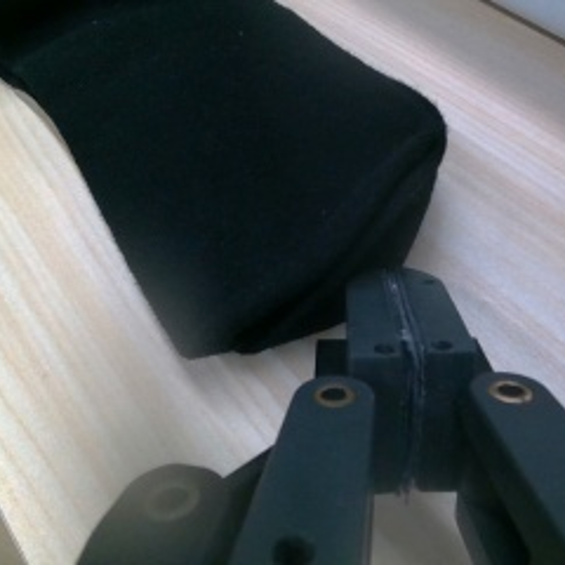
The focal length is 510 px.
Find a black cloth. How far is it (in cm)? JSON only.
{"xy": [257, 149], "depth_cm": 12.4}
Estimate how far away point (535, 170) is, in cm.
13.4
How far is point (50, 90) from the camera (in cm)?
15.7
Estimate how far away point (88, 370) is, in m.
0.116
